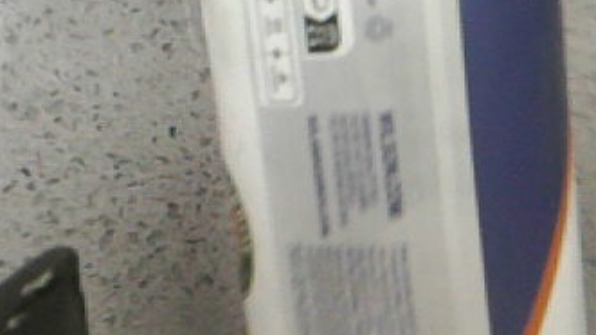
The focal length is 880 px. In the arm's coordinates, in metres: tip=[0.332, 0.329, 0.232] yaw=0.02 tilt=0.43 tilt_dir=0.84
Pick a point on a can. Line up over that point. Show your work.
Can: at (388, 108)
Going straight down, the gripper lands at: (404, 312)
Gap right in the picture ≈ -0.004 m
Gap up in the picture ≈ 0.028 m
Picture right, in the arm's axes = (cos(yaw), sin(yaw)) = (cos(0.02), sin(0.02)) = (1.000, 0.020)
Picture up, in the arm's axes = (-sin(yaw), cos(yaw)) = (-0.020, 1.000)
Move = gap right × picture right + gap up × picture up = -0.004 × (1.000, 0.020) + 0.028 × (-0.020, 1.000) = (-0.005, 0.028) m
New position = tip + move = (0.332, 0.329) + (-0.005, 0.028) = (0.327, 0.357) m
Length of the move = √((-0.005)² + 0.028²) = 0.028 m
Lined up before the move (within 0.02 m)? 0.028 ≥ 0.02, so no
